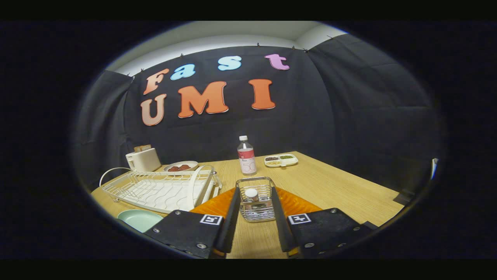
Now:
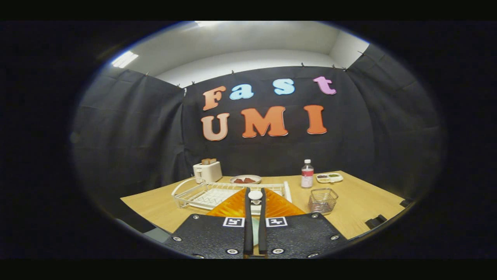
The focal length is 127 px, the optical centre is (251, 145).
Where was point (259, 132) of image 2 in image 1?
[196, 111]
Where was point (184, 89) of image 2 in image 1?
[132, 77]
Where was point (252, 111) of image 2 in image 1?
[189, 89]
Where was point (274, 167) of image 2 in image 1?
[215, 151]
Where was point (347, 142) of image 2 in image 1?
[301, 120]
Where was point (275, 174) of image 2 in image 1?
[216, 158]
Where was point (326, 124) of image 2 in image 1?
[275, 99]
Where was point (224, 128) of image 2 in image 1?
[160, 110]
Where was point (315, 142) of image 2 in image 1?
[261, 118]
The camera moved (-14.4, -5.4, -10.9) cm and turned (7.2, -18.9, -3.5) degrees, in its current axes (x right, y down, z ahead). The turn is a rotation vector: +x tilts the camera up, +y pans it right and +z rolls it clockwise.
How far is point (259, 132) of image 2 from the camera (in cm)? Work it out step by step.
Match in image 1: (196, 111)
Lens distortion: too large to triangulate
Depth by eye ≈ 97.4 cm
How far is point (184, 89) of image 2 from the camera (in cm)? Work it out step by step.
Match in image 1: (132, 77)
Lens distortion: too large to triangulate
Depth by eye ≈ 120.3 cm
